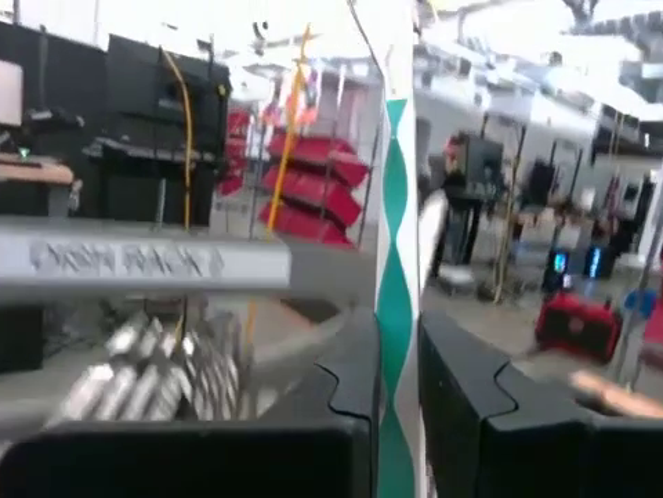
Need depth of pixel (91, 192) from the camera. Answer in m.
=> about 2.408 m
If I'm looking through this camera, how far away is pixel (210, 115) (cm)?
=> about 236.1 cm
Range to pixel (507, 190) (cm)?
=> about 385.4 cm
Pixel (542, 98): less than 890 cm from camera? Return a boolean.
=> true
